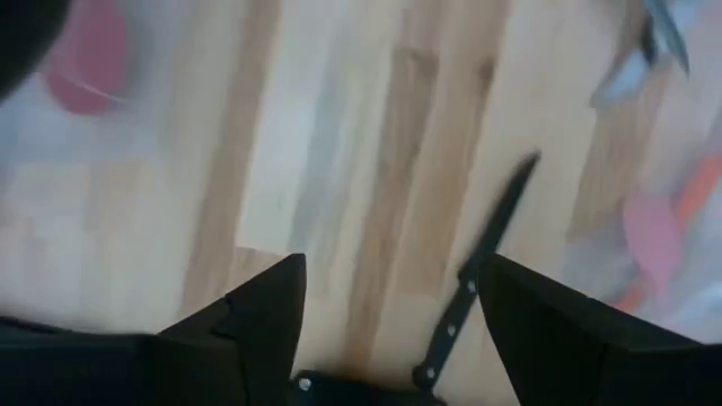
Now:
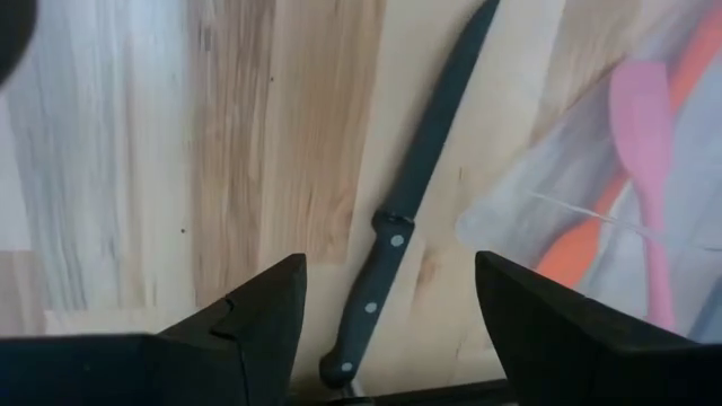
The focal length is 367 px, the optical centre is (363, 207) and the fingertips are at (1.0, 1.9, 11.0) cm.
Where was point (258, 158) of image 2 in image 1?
[399, 229]
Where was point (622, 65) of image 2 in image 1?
[631, 200]
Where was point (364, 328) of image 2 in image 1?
[445, 346]
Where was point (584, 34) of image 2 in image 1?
[602, 178]
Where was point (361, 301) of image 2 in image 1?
[445, 325]
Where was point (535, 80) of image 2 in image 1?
[568, 201]
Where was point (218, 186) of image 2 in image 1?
[376, 241]
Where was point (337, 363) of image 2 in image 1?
[424, 370]
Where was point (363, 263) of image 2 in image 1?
[450, 301]
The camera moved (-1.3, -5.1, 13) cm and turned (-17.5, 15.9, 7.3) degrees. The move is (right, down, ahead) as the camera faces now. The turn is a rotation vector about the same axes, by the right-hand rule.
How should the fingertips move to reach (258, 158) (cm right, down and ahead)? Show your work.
Match in image 1: (399, 229)
Lens distortion: small
With the camera's turn undone = (399, 229) rotated by (17.5, -15.9, -7.3) degrees = (290, 116)
Shift in y = 116 - 158 = -42 px
Pixels from centre = 116 - 207 = -91 px
Depth = (focal length × move down - pixels from centre × move ahead) / shift = (367 × (-5.1) - (-91) × 13) / (-42) = (-1871.7 - (-1183)) / (-42) = -688.7 / (-42) = 16.4 cm
Right of the camera = (x - centre x) × depth / focal length = (258 - 363) × 16.4 / 367 = -4.7 cm
Down from the camera = (y - centre y) × depth / focal length = (158 - 207) × 16.4 / 367 = -2.2 cm
Offset = (right, down, depth) - fingertips = (-4.7, -2.2, 16.4) - (1.0, 1.9, 11.0) = (-5.7, -4.1, 5.4) cm
Between the fingers? no
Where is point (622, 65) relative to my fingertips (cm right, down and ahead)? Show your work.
Match in image 1: (631, 200)
Lens distortion: small
With the camera's turn undone = (631, 200) rotated by (17.5, -15.9, -7.3) degrees = (500, 67)
Shift in x = 500 - 622 = -122 px
Pixels from centre = 500 - 363 = 137 px
Depth = (focal length × move right - pixels from centre × move ahead) / shift = (367 × (-1.3) - 137 × 13) / (-122) = (-477.1 - 1781) / (-122) = -2258.1 / (-122) = 18.5 cm
Right of the camera ≈ 13.2 cm
Down from the camera ≈ -7.2 cm
Offset = (right, down, depth) - fingertips = (13.2, -7.2, 18.5) - (1.0, 1.9, 11.0) = (12.2, -9.1, 7.5) cm
Between the fingers? no
